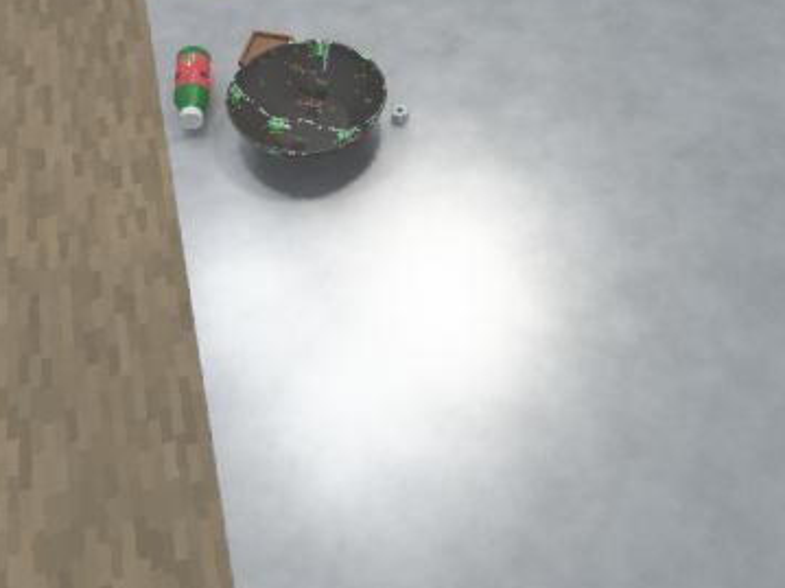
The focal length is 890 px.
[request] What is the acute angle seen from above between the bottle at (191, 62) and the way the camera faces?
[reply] Approx. 4 deg
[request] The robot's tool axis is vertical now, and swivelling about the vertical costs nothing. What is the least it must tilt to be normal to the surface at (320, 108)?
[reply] Approx. 1 deg
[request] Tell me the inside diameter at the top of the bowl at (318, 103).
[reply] Approx. 7.9 in
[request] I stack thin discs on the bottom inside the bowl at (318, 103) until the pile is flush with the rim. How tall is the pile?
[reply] Approx. 2.2 in
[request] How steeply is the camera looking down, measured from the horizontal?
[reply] Approx. 57 deg
